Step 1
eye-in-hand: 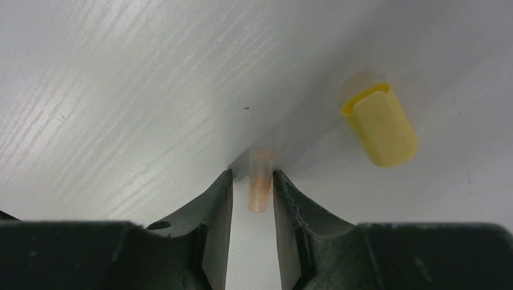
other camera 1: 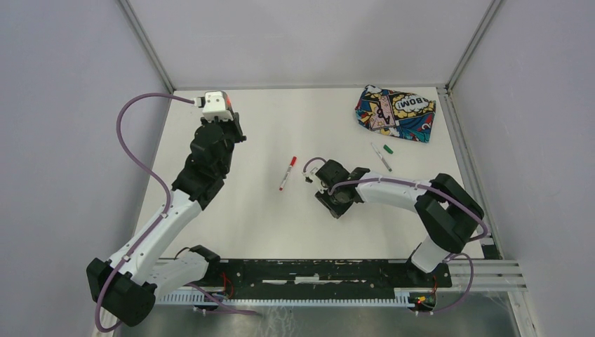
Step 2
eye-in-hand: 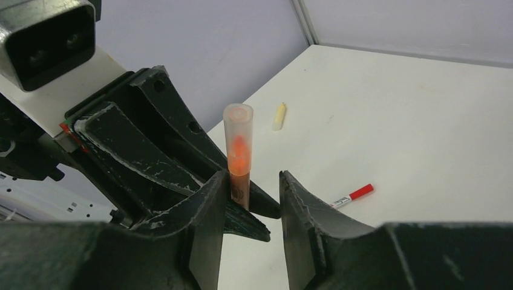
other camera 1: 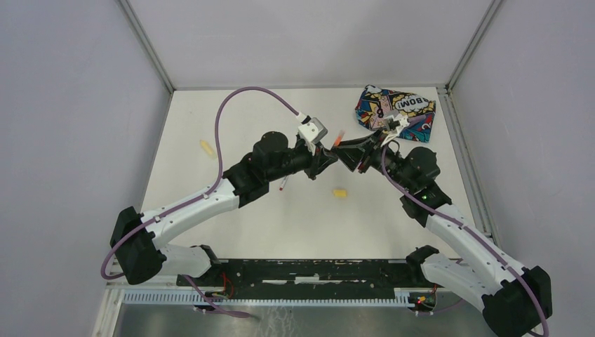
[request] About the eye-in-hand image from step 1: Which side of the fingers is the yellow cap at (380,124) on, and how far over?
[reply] right 0.056 m
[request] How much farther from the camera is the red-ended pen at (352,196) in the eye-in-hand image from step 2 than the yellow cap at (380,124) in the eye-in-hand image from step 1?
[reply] 0.327 m
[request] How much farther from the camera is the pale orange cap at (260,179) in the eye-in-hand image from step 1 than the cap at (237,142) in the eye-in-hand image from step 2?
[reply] 0.035 m
